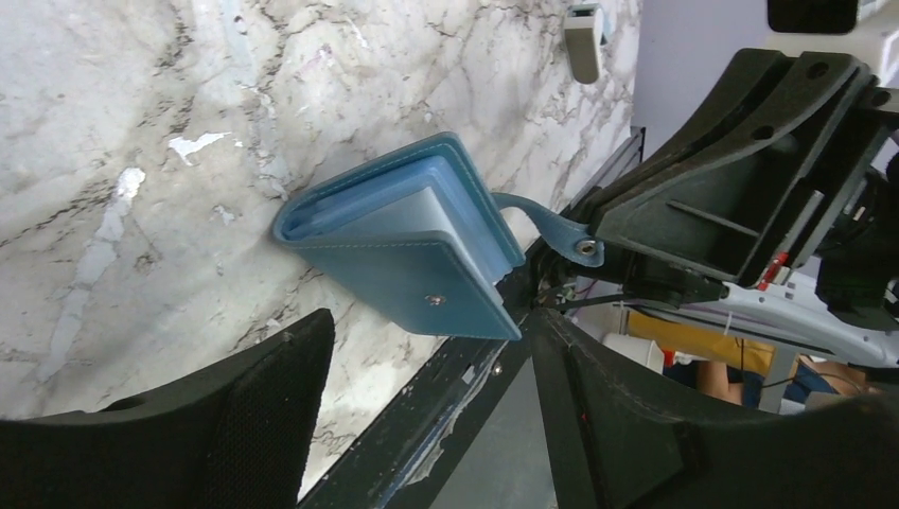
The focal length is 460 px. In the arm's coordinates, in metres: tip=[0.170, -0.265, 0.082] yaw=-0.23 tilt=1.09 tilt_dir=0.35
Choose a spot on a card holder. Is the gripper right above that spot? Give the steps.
Card holder: at (401, 257)
Where the gripper would land: (279, 271)
Offset right in the picture ~ 0.010 m
Offset up in the picture ~ 0.014 m
Picture right, in the arm's axes = (cos(yaw), sin(yaw)) = (cos(-0.23), sin(-0.23)) = (0.974, -0.228)
Picture up, in the arm's axes = (-sin(yaw), cos(yaw)) = (0.228, 0.974)
Move = offset right * picture right + offset up * picture up = 0.010 * (0.974, -0.228) + 0.014 * (0.228, 0.974) = (0.013, 0.011) m
Target = tip + move = (0.170, -0.265) + (0.013, 0.011) = (0.183, -0.254) m
Distance to move = sqrt(0.013**2 + 0.011**2) = 0.017 m
Lined up (within 0.02 m)? 0.017 < 0.02, so yes
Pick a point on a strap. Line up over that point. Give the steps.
Strap: at (566, 235)
Where the gripper would land: (279, 271)
Offset right in the picture ~ 0.072 m
Offset up in the picture ~ 0.012 m
Picture right, in the arm's axes = (cos(yaw), sin(yaw)) = (cos(-0.23), sin(-0.23)) = (0.974, -0.228)
Picture up, in the arm's axes = (-sin(yaw), cos(yaw)) = (0.228, 0.974)
Move = offset right * picture right + offset up * picture up = 0.072 * (0.974, -0.228) + 0.012 * (0.228, 0.974) = (0.073, -0.005) m
Target = tip + move = (0.170, -0.265) + (0.073, -0.005) = (0.243, -0.270) m
Distance to move = sqrt(0.073**2 + (-0.005)**2) = 0.073 m
Already lined up (within 0.02 m)? 0.073 >= 0.02, so no
